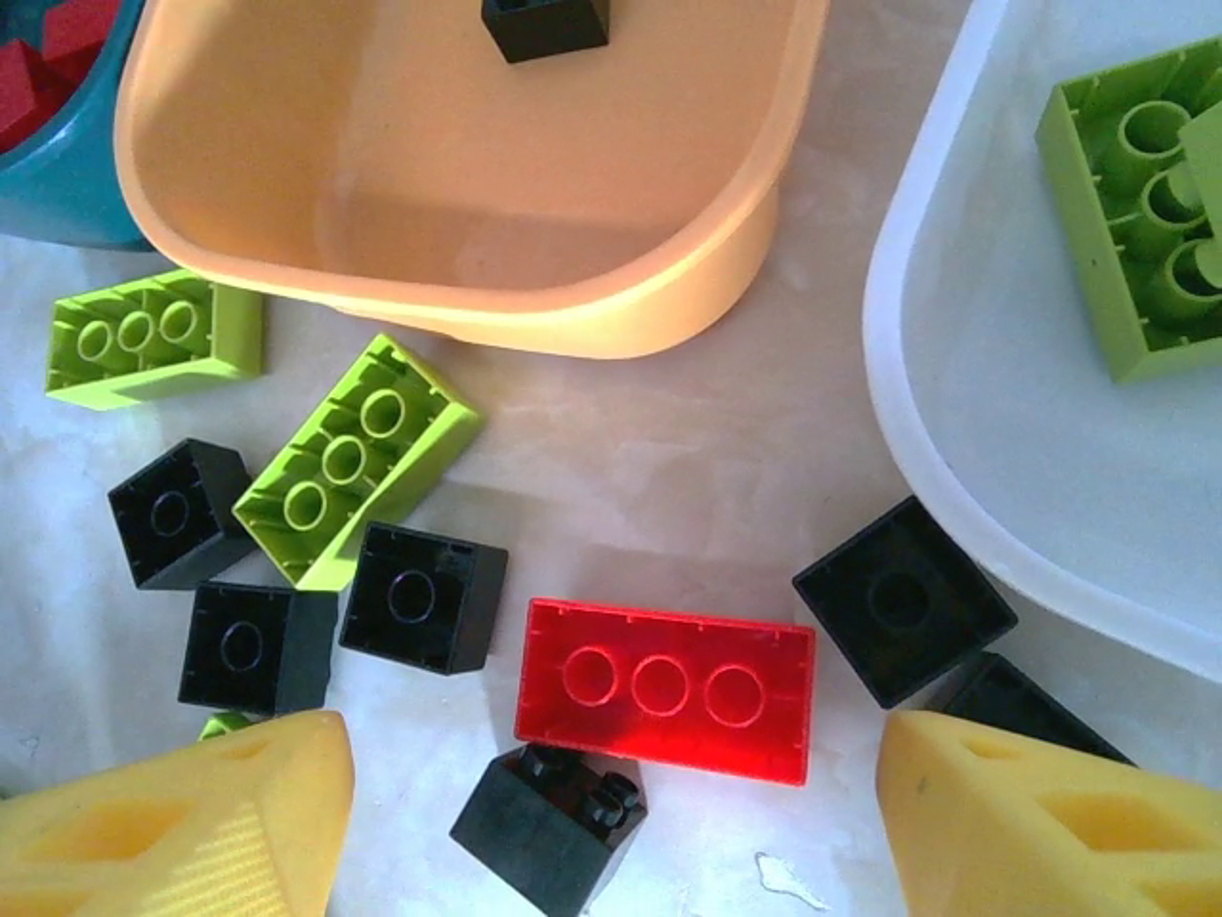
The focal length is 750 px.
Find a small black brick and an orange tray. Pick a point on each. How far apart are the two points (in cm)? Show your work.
Small black brick: pixel (554, 822), depth ≈ 15.4 cm
Orange tray: pixel (478, 172), depth ≈ 22.2 cm
Difference in the image plane ≈ 16.3 cm
Depth difference = 22.2 − 15.4 = 6.8 cm
Straight-line distance = √(difference in the image plane² + depth difference²) = √(16.3² + 6.8²) = 17.7 cm
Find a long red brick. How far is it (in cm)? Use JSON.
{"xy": [665, 688], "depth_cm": 16.3}
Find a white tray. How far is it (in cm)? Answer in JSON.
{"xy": [993, 383], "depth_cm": 17.2}
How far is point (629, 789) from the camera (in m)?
0.174
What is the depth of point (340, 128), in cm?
23.3
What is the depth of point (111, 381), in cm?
22.2
